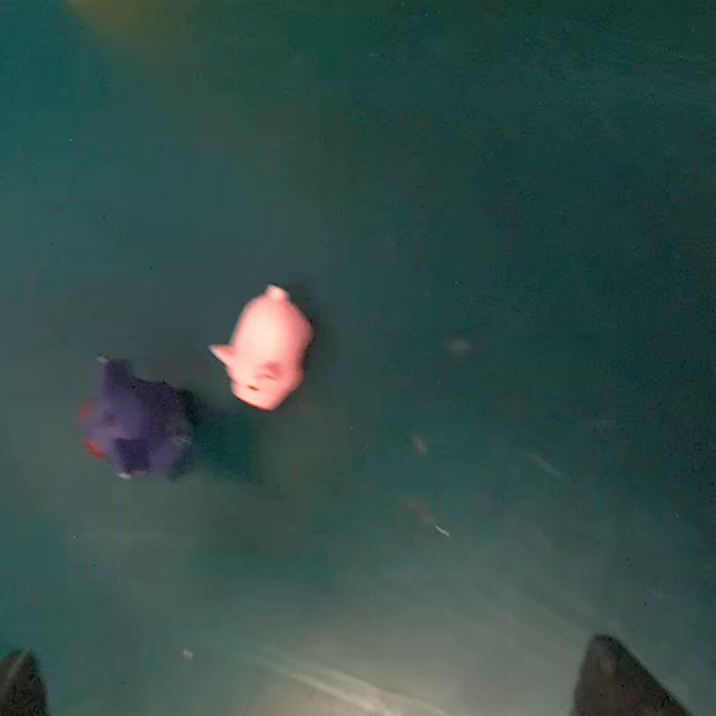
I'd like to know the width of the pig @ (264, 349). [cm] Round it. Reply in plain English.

Close to 4 centimetres.

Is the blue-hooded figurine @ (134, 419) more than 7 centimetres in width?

Nope

